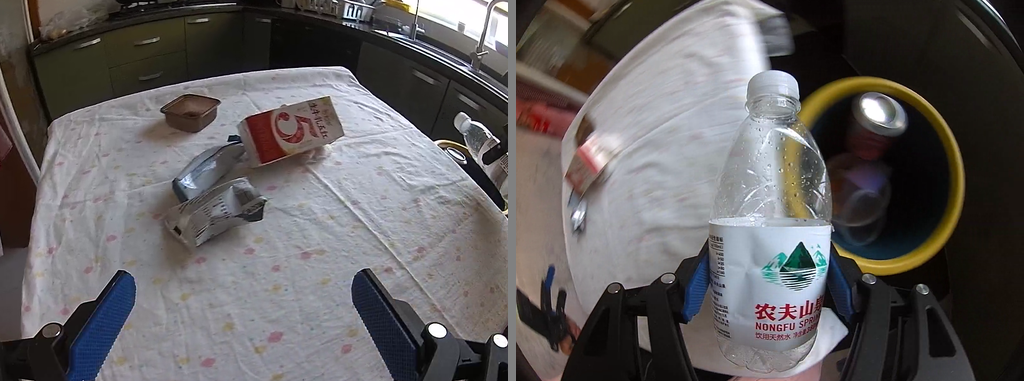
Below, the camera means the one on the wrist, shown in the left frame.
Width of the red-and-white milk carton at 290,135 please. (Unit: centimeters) about 5.5 centimeters
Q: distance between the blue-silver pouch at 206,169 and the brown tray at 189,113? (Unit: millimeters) about 145 millimeters
